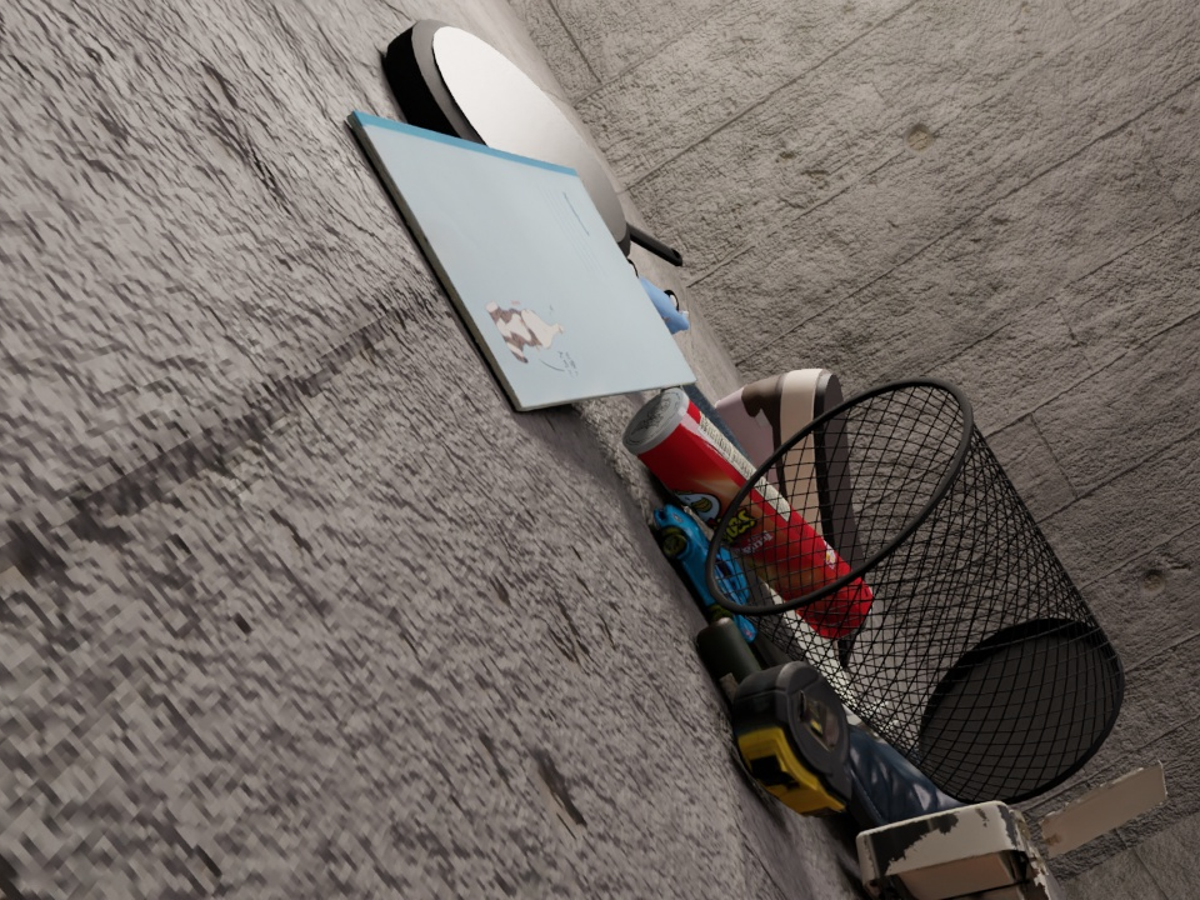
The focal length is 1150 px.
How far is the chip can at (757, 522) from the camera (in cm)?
77.8
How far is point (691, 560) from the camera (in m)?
0.725
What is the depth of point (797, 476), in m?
0.961
